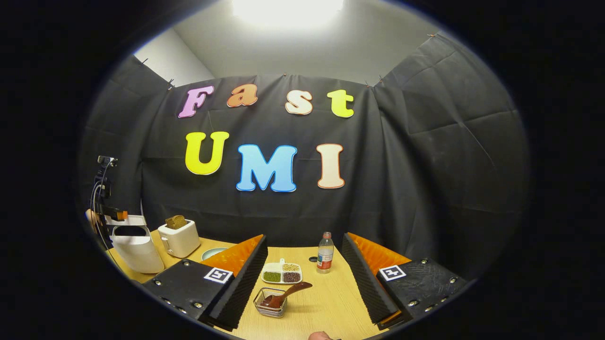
How far back from the lens is the spot at pixel (335,240)? Tell me briefly.
Close to 880 millimeters.

How far is the spot at pixel (335,240) located from the spot at pixel (289,166)? Tell me briefly.
Roughly 616 millimeters.

Need depth of the spot at pixel (249,142) from the camera. Answer in a sentence.
It's 912 millimeters away.

Roughly how much farther back than the spot at pixel (422,197) is the spot at pixel (385,157)? Tell me briefly.
About 257 millimeters.

At what distance from the camera does the spot at pixel (289,166) appear? Answer in a sentence.
The spot at pixel (289,166) sits about 926 millimeters away.

Based on this photo, what's the distance between the spot at pixel (383,135) and the spot at pixel (249,142)? Tell me briefly.
Around 885 millimeters.

